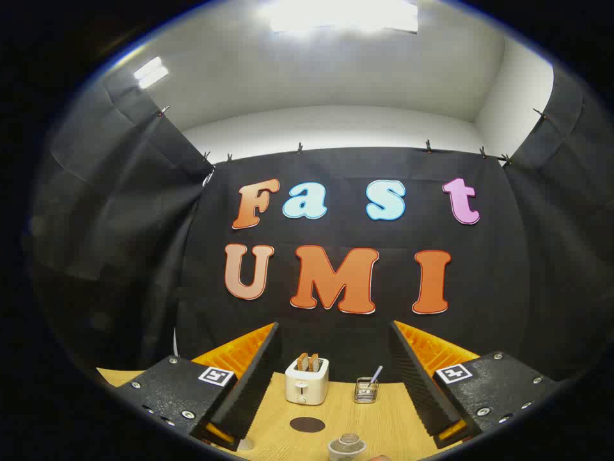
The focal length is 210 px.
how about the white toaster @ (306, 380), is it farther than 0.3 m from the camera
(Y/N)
Y.
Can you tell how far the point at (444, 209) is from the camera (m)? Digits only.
0.771
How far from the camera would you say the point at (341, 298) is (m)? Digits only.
0.733
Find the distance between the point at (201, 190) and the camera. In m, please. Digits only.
1.288
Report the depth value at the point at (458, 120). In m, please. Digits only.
1.524
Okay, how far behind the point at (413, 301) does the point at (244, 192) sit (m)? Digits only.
0.505
